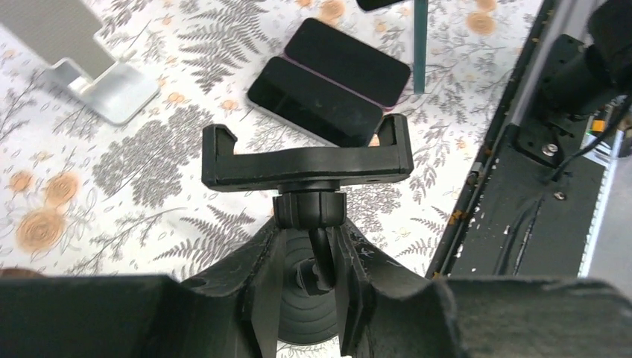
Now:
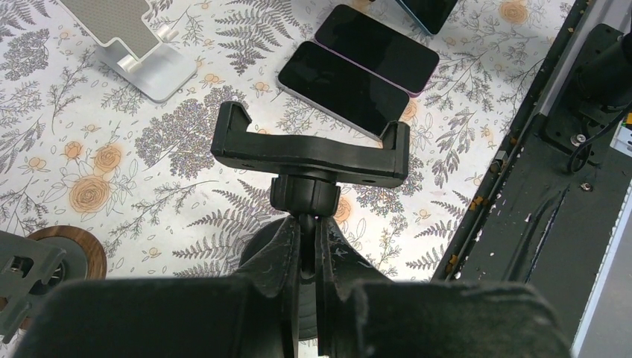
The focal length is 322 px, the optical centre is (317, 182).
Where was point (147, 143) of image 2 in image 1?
[106, 170]
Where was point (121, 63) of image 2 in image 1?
[73, 85]
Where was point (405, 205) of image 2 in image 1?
[384, 224]
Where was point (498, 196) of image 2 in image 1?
[477, 209]
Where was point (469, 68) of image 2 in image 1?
[441, 80]
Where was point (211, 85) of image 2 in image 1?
[175, 105]
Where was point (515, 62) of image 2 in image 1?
[485, 73]
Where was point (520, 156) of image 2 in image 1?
[496, 168]
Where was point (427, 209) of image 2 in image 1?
[406, 226]
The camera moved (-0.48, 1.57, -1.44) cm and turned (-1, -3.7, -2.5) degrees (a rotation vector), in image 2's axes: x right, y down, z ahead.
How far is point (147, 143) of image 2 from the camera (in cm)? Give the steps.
Match in image 1: (106, 170)
Lens distortion: small
With the camera's turn undone = (106, 170) rotated by (1, 3.7, 2.5) degrees = (135, 157)
Disparity in y = 157 - 143 = 14 px
Pixels from centre = 157 - 182 = -25 px
Depth = (focal length · move down - pixels from centre · move ahead) / disparity = (322 · 1.57 - (-25) · (-1.44)) / 14 = (505.54 - 36) / 14 = 469.54 / 14 = 33.5 cm
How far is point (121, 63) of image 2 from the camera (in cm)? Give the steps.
Match in image 1: (73, 85)
Lens distortion: small
With the camera's turn undone = (73, 85) rotated by (1, 3.7, 2.5) degrees = (107, 74)
Disparity in x = 107 - 121 = -14 px
Pixels from centre = 107 - 317 = -210 px
Depth = (focal length · move right - pixels from centre · move ahead) / disparity = (322 · (-0.48) - (-210) · (-1.44)) / (-14) = (-154.56 - 302.4) / (-14) = -456.96 / (-14) = 32.6 cm
